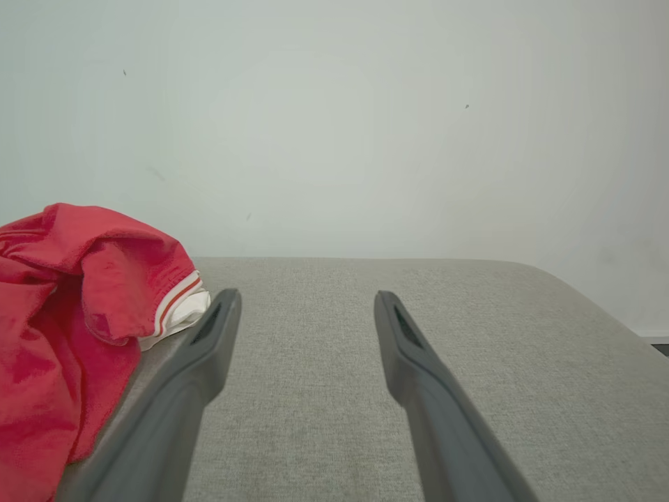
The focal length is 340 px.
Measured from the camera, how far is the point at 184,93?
20.77 inches

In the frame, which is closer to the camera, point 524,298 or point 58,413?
point 58,413

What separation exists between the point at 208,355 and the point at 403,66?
0.57m

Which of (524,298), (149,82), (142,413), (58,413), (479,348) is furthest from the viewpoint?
(149,82)

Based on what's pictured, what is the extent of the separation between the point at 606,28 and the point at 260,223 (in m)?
0.64

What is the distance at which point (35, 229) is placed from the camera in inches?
9.05

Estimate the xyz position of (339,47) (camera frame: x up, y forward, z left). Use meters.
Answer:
(0.311, 0.521, -0.005)

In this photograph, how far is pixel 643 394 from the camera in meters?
0.27

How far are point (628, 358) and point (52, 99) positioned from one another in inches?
32.15

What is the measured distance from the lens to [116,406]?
0.673 ft

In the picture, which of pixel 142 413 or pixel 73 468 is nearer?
pixel 142 413

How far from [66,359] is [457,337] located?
0.29 metres

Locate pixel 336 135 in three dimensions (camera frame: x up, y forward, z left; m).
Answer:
(0.193, 0.575, -0.002)

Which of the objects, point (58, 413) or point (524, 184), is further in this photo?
point (524, 184)

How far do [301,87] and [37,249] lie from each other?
0.44 m

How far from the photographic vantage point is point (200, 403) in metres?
0.07

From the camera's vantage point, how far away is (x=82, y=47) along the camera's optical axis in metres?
0.49

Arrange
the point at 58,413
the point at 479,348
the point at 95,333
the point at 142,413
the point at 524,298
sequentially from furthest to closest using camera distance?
the point at 524,298 → the point at 479,348 → the point at 95,333 → the point at 58,413 → the point at 142,413

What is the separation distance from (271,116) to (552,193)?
1.720 feet

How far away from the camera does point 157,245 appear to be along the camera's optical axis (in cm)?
25.9

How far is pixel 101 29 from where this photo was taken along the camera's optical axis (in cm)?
48.0

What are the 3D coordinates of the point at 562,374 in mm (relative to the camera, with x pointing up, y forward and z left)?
(-96, 276, -177)

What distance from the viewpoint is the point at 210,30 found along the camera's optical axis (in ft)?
1.62
